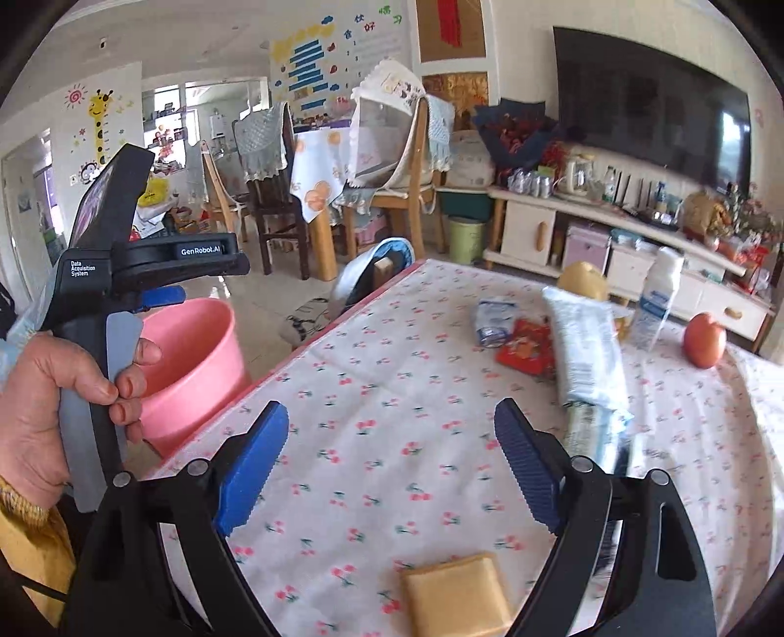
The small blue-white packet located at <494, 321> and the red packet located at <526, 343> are 5 cm apart.
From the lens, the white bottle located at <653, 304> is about 28 cm away.
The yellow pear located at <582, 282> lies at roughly 34 cm from the camera.
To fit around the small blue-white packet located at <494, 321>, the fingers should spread 5 cm.
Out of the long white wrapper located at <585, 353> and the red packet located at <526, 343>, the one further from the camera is the red packet.
